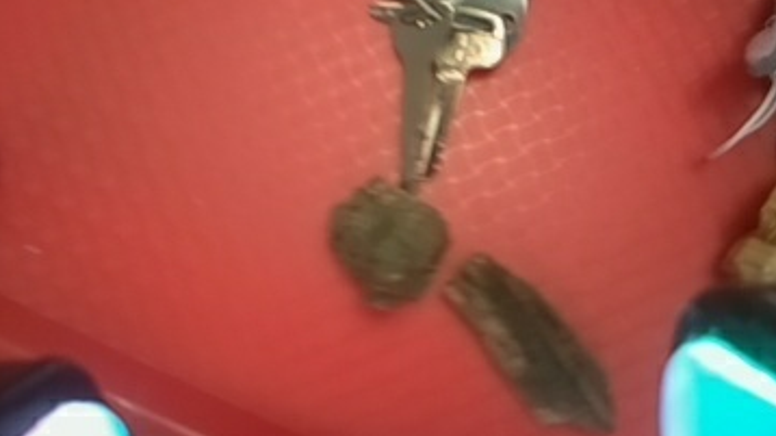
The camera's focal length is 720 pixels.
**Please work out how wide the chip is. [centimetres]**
2.5

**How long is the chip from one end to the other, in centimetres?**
6.3

